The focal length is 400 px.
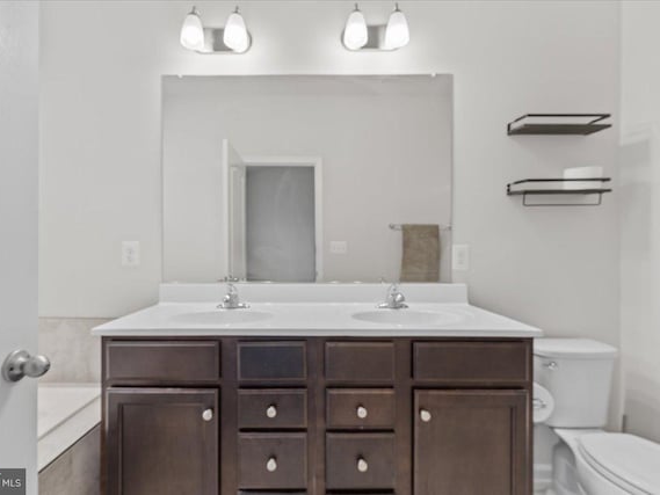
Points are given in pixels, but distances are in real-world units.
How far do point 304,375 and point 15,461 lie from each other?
830 millimetres

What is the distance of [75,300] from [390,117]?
178 centimetres

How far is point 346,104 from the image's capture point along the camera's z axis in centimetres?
196

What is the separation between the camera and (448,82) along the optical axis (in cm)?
197

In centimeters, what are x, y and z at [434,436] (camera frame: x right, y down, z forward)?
(36, 65, 139)

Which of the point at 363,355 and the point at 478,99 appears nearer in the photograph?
the point at 363,355

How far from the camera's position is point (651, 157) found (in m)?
1.84

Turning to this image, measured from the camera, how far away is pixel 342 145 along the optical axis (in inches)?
76.9

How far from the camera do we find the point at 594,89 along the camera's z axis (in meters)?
2.00

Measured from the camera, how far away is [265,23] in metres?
1.94

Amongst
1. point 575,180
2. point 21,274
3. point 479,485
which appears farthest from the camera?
point 575,180

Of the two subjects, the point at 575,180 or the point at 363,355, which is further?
the point at 575,180

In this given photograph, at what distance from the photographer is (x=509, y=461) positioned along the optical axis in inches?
54.6

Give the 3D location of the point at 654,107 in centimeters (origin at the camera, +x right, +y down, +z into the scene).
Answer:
(144, -62, 182)

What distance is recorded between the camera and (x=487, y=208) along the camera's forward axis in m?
1.98

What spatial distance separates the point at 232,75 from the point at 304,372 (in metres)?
1.44

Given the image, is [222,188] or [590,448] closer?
[590,448]

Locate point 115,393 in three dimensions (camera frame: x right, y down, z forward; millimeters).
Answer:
(-746, 508, 1362)

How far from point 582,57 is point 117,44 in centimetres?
227

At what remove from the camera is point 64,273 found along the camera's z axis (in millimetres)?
1905

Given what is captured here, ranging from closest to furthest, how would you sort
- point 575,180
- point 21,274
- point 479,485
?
1. point 21,274
2. point 479,485
3. point 575,180

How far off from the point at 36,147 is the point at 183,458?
109 centimetres

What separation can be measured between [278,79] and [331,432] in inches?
62.7
